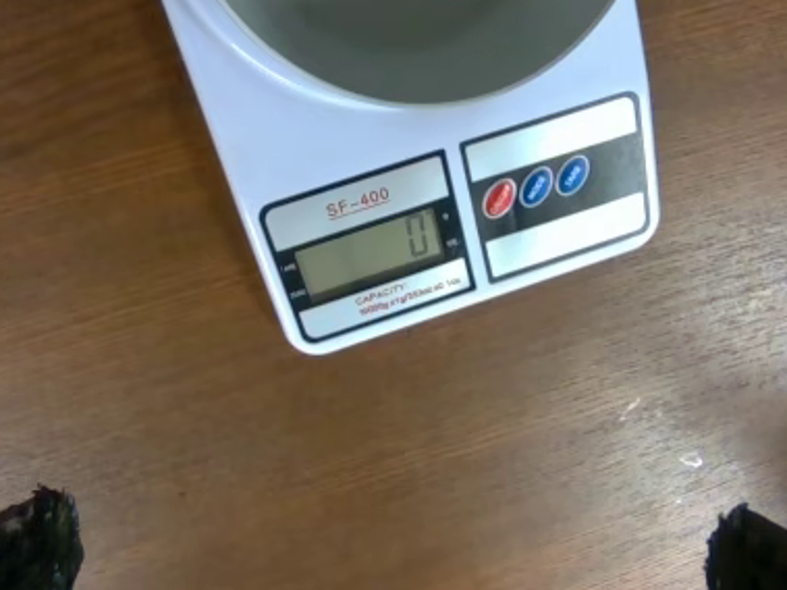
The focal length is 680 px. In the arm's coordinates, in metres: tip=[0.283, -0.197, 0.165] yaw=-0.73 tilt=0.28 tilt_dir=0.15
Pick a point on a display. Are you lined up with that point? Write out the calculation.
Display: pixel (356, 260)
Going straight down, the gripper lands at: (326, 293)
Offset right in the image ≈ 0.011 m
Offset up in the image ≈ 0.012 m
Image right, in the arm's axes = (cos(yaw), sin(yaw)) = (cos(-0.73), sin(-0.73)) = (0.745, -0.667)
Image up, in the arm's axes = (-sin(yaw), cos(yaw)) = (0.667, 0.745)
Move = offset right × image right + offset up × image up = 0.011 × (0.745, -0.667) + 0.012 × (0.667, 0.745) = (0.016, 0.002) m
Goal = tip + move = (0.283, -0.197) + (0.016, 0.002) = (0.299, -0.195) m
Distance to move = √(0.016² + 0.002²) = 0.016 m
Lined up (within 0.02 m)? 0.016 < 0.02, so yes
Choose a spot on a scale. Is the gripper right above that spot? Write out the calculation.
Scale: pixel (416, 55)
Going straight down, the gripper lands at: (326, 293)
Offset right in the image ≈ 0.026 m
Offset up in the image ≈ 0.080 m
Image right, in the arm's axes = (cos(yaw), sin(yaw)) = (cos(-0.73), sin(-0.73)) = (0.745, -0.667)
Image up, in the arm's axes = (-sin(yaw), cos(yaw)) = (0.667, 0.745)
Move = offset right × image right + offset up × image up = 0.026 × (0.745, -0.667) + 0.080 × (0.667, 0.745) = (0.073, 0.042) m
Goal = tip + move = (0.283, -0.197) + (0.073, 0.042) = (0.356, -0.155) m
Distance to move = √(0.073² + 0.042²) = 0.084 m
Lined up (within 0.02 m)? 0.084 ≥ 0.02, so no
